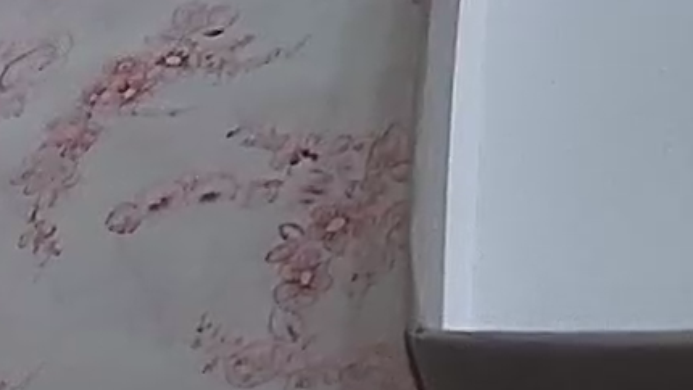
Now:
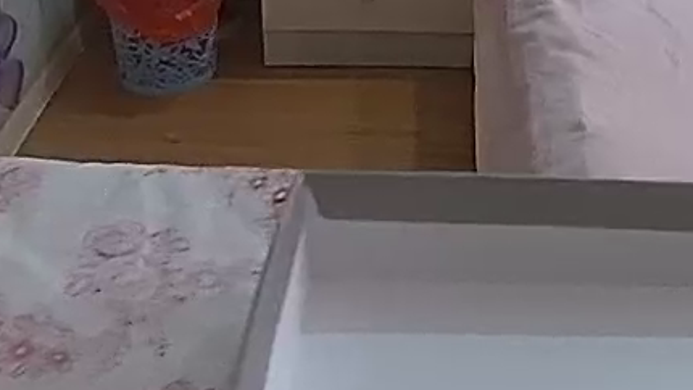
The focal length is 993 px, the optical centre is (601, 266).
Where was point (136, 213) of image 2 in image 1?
out of view
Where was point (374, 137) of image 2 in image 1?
out of view
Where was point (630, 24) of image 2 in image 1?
out of view
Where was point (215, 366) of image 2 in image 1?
out of view
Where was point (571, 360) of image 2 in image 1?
out of view
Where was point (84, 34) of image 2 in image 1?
out of view
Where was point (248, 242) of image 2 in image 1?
out of view
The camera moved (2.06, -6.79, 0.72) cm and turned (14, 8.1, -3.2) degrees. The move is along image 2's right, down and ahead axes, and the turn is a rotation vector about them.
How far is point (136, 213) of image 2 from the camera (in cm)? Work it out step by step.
In image 1: out of view, so can't triangulate
Estimated depth: about 28.1 cm
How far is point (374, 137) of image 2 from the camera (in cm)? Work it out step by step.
In image 1: out of view, so can't triangulate
Estimated depth: about 171.7 cm
